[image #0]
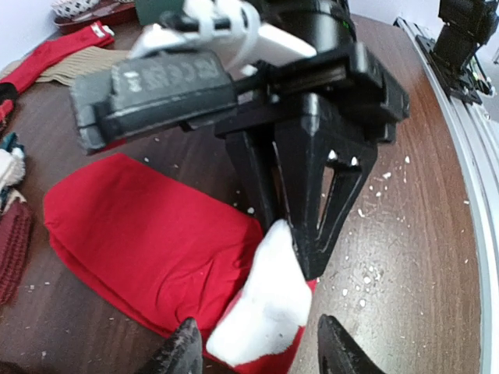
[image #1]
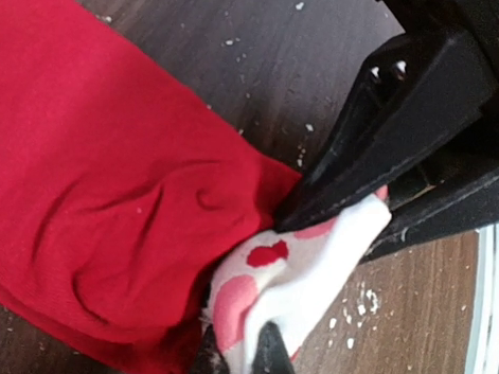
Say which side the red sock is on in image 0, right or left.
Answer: left
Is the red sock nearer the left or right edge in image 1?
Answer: left
